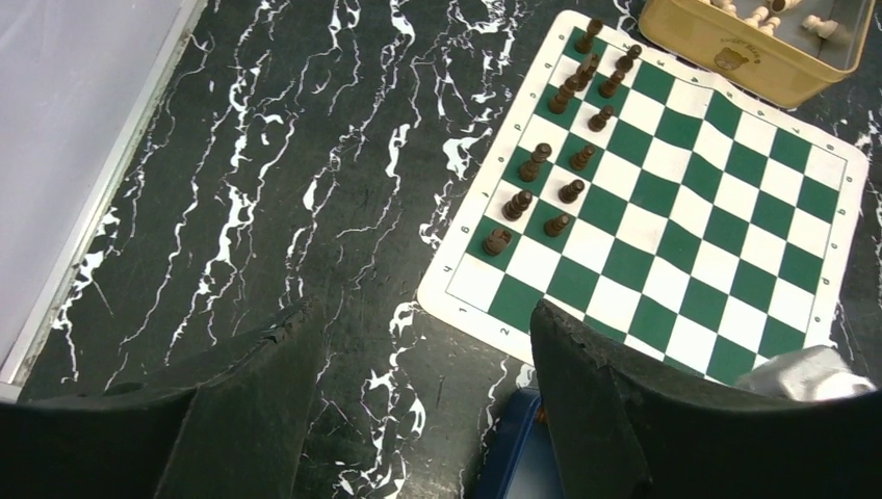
Input: Exercise: find the lateral displacement from the fingertips to the board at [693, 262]. In centimetres, please. A rough figure will do.
Output: right: 23
Input: How far in front of the end effector tip, along its axis, is the board? In centimetres, please. A rough figure will do. Number only.
Output: 16
Input: For the blue tray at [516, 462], what's the left/right correction for the gripper? In centimetres, please. A rough figure will do.
Output: right: 5
Input: State whether the dark-brown pawn at [516, 207] appears left or right of the gripper.
Output: right
Input: L/R offset to the small brown pawn at [559, 222] from the tips? In centimetres, please. A rough figure will do.
Output: right: 10
